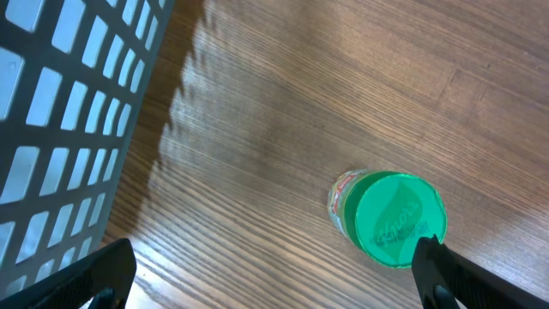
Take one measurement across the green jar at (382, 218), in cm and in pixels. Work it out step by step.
Actual span ≈ 6.3 cm
Edges: (358, 246), (418, 178)
Apparent span = √((418 - 358)² + (246 - 178)²) = 91 px
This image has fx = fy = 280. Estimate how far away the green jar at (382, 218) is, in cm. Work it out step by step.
Distance = focal length × actual span / apparent span = 280 × 6.3 / 91 = 19.4 cm
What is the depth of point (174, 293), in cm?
26.8
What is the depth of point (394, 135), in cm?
27.9
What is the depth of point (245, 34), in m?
0.276
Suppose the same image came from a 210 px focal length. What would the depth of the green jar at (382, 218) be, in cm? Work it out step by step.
Distance = focal length × actual span / apparent span = 210 × 6.3 / 91 = 14.5 cm
